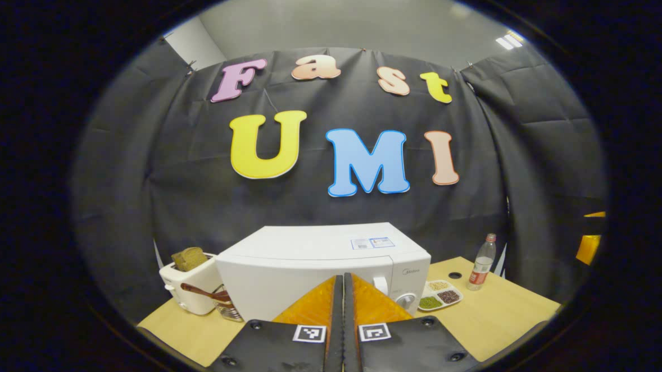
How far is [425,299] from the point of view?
0.389 meters

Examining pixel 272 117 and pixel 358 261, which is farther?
pixel 272 117

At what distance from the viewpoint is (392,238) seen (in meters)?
0.380

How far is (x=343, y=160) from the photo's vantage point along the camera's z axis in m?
0.739

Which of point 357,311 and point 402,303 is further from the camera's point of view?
point 402,303

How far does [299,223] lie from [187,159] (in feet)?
2.072

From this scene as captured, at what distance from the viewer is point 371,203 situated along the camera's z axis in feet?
2.416

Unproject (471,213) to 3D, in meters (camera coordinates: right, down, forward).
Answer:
(0.746, 0.154, 0.729)

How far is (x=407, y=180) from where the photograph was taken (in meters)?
0.756

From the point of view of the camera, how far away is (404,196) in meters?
0.748

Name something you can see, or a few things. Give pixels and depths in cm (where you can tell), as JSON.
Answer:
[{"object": "microwave oven", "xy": [322, 267], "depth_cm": 27.5}, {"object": "small bottle", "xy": [481, 262], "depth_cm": 36.1}, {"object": "white toaster", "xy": [189, 281]}]

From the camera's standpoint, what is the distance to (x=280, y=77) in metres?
0.751

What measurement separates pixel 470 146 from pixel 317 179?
0.888 meters

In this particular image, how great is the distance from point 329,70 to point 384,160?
0.625m

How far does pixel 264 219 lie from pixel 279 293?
0.448 metres

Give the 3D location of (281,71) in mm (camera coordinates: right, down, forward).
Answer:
(-272, -705, 756)

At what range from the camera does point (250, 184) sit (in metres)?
0.680

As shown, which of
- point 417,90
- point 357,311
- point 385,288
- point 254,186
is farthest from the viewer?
point 417,90
